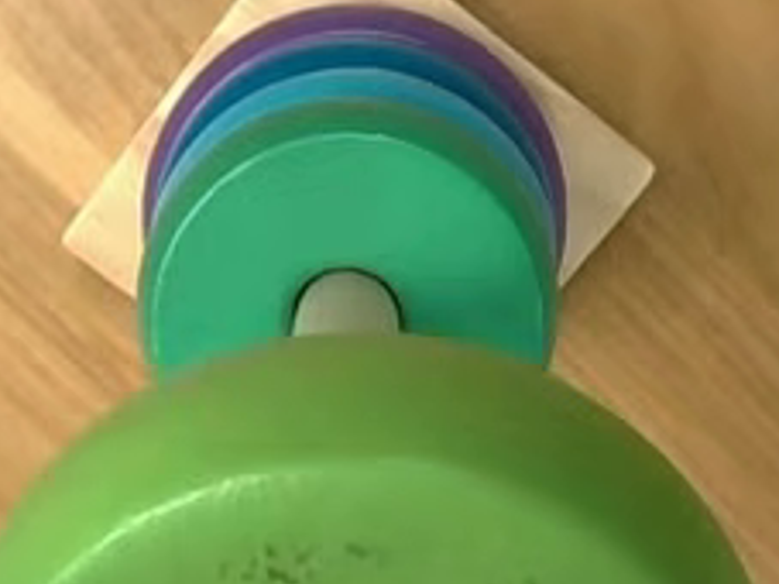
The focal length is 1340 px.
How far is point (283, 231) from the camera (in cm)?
17.8
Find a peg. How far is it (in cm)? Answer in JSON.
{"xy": [348, 307], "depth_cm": 17.3}
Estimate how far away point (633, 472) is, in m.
0.079
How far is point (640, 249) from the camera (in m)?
0.281
